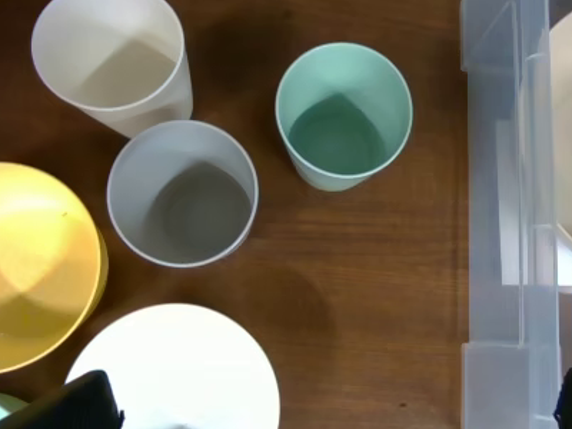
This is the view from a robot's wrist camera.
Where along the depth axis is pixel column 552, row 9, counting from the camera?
Looks like 0.357m.
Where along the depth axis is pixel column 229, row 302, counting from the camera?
Looks like 0.321m.
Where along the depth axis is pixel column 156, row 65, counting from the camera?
Looks like 0.334m.
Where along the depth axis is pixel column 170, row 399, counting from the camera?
Looks like 0.307m.
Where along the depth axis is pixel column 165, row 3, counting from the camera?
Looks like 0.266m.
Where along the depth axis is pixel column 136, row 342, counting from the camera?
Looks like 0.290m.
